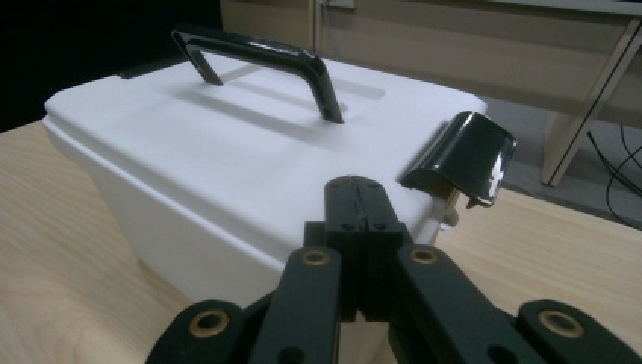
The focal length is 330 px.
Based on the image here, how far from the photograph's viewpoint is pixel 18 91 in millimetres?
642

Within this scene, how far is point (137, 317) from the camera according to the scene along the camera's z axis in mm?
240

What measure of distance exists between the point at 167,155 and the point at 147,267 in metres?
0.17

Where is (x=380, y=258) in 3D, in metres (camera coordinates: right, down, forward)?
(0.014, 0.018, 0.077)

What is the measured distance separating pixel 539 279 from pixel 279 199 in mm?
280

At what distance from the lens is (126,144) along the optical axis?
157mm

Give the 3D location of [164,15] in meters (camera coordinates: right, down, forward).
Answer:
(-0.422, -0.448, 0.883)

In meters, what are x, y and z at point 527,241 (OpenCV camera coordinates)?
(0.202, 0.059, 0.319)

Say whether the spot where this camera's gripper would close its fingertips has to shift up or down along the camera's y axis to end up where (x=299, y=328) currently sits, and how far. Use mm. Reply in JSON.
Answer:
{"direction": "down", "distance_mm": 16}

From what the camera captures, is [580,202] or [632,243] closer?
[632,243]

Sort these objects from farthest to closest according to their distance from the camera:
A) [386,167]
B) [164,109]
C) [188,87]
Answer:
[188,87] → [164,109] → [386,167]

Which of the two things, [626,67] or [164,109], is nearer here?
[164,109]

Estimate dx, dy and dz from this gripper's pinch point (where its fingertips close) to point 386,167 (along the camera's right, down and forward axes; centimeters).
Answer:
(1.9, -1.2, 2.4)

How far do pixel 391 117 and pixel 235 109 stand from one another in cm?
8.7

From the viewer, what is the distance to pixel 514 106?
6.783ft

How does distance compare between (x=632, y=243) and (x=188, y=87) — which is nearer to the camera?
(x=188, y=87)

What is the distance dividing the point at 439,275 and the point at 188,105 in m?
0.17

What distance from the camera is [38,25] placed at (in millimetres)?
649

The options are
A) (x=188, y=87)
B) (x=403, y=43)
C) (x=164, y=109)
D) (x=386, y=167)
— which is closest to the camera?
(x=386, y=167)

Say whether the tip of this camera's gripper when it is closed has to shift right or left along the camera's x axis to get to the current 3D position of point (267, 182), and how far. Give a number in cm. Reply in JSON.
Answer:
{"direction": "left", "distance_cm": 2.9}

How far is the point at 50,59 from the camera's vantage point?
676 mm

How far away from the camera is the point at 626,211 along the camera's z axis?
127.8cm

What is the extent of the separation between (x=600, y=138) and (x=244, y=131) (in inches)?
80.09

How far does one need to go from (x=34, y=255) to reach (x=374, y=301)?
328 mm

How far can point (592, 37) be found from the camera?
3.748 ft

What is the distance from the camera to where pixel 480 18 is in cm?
127.5

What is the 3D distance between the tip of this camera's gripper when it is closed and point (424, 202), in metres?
0.03
